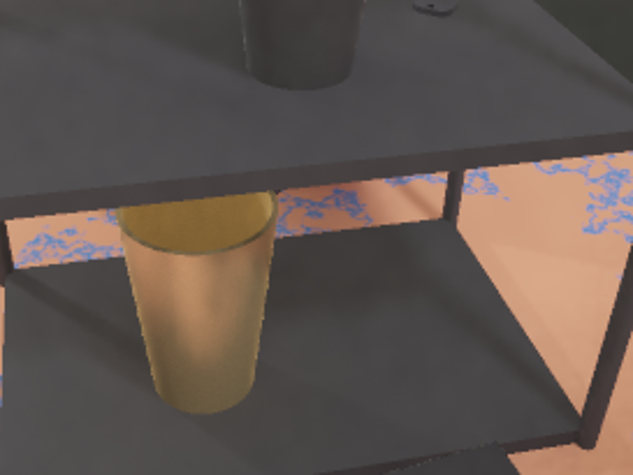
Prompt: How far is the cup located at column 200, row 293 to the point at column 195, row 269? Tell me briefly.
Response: Roughly 1.5cm.

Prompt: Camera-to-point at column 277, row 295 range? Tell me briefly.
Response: It's about 55.3cm away.

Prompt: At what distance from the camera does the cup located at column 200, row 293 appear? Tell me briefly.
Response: The cup located at column 200, row 293 sits about 41.4cm away.

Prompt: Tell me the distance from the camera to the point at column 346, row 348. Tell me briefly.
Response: That's 51.9cm.

